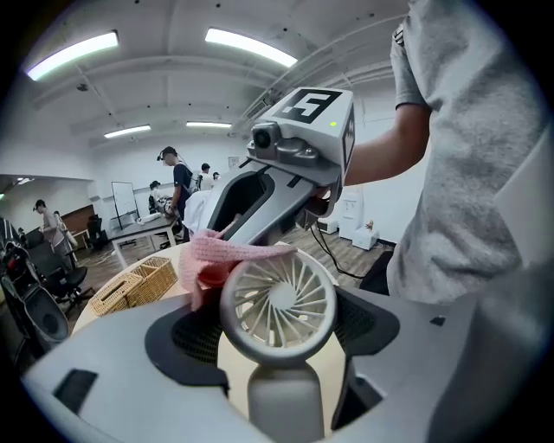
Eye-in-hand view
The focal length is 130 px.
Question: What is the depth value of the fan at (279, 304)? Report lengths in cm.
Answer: Roughly 8.7 cm from the viewpoint.

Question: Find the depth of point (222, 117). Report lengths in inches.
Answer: 125.0 in.

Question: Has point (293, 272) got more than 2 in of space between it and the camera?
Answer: yes

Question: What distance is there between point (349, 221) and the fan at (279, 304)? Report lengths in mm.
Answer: Straight line: 2540 mm.

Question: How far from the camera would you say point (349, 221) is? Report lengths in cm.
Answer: That's 223.9 cm.

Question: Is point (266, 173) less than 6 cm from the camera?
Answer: no

